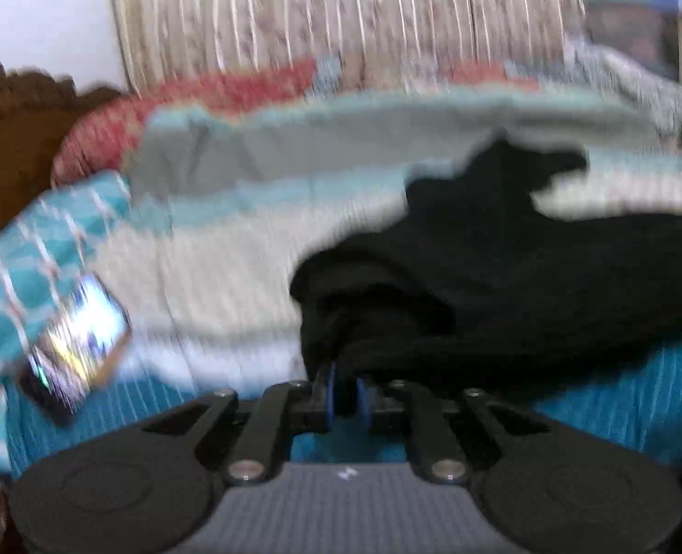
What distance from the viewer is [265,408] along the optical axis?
84 millimetres

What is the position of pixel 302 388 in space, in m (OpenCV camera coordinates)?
(-0.012, 0.035, 0.104)

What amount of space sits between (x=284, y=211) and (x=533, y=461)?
17.88 inches

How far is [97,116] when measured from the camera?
67.7cm

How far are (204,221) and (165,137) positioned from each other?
12.42 inches

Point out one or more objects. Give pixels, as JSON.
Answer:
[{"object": "black pants", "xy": [499, 265]}]

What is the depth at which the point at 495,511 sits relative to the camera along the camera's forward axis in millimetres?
43

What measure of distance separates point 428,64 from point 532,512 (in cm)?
118.0

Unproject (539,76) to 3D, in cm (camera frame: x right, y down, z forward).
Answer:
(66.6, -68.7, 86.5)

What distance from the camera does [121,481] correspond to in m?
0.047

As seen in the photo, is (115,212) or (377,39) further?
(377,39)

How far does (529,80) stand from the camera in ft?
2.594

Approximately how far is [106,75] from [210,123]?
793 millimetres

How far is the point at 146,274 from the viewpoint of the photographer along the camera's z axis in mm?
406

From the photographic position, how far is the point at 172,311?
317 mm

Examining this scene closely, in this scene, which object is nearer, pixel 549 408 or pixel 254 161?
pixel 549 408

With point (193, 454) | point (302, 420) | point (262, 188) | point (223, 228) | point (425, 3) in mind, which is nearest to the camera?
point (193, 454)

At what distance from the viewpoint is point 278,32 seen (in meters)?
1.053
